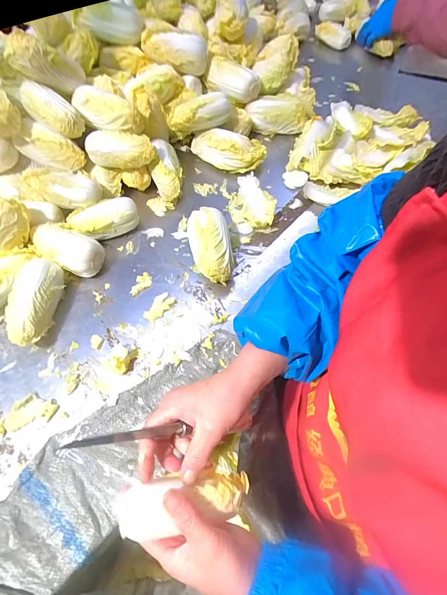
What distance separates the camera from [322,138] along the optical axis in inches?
25.67

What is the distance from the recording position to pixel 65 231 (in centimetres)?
57.5

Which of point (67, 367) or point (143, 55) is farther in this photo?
point (143, 55)

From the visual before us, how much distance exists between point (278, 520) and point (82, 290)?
1.634 ft

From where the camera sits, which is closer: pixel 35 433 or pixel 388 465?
pixel 388 465

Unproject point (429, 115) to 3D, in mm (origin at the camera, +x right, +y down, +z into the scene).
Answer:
(487, -433, 758)

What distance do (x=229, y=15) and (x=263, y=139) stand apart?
23.3cm

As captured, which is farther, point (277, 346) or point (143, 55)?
point (143, 55)

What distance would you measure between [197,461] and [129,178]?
556mm

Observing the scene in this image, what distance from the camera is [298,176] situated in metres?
0.674

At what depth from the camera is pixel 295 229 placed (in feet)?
2.055

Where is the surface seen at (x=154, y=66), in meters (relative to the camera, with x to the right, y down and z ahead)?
(-0.143, -0.482, 0.667)

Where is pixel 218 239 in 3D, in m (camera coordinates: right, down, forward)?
(-0.009, -0.102, 0.557)

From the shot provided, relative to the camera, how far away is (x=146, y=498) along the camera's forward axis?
0.300 meters

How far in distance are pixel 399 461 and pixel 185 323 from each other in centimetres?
40.6

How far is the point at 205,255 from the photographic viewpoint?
1.802 feet

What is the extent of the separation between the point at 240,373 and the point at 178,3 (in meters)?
0.741

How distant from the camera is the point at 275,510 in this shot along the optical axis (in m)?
0.468

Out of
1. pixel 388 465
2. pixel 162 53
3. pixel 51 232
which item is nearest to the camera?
pixel 388 465

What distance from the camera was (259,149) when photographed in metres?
0.670

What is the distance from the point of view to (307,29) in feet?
2.627

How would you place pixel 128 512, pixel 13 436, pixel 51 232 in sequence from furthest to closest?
pixel 51 232
pixel 13 436
pixel 128 512

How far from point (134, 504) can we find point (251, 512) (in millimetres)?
238
